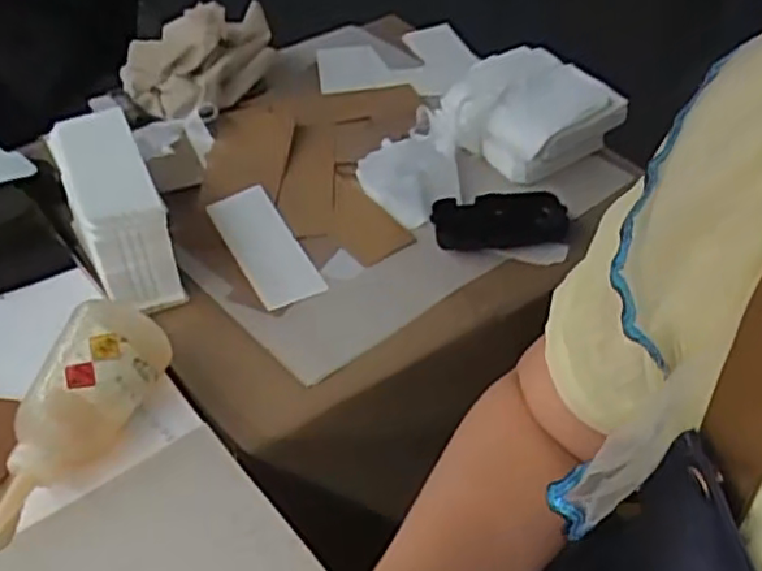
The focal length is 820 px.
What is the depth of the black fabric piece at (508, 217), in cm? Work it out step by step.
Opposite edges: (431, 223), (568, 215)
Physical span ≈ 11.5 cm
Span in the image = √((568 − 431)² + (223 − 215)²) = 137 px
Distance from the camera = focal length × physical span / span in the image = 820 × 11.5 / 137 = 68.8 cm
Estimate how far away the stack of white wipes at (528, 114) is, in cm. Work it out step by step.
Opposite edges: (465, 74), (600, 147)
Physical span ≈ 14.3 cm
Span in the image = √((600 − 465)² + (147 − 74)²) = 153 px
Distance from the camera = focal length × physical span / span in the image = 820 × 14.3 / 153 = 76.6 cm
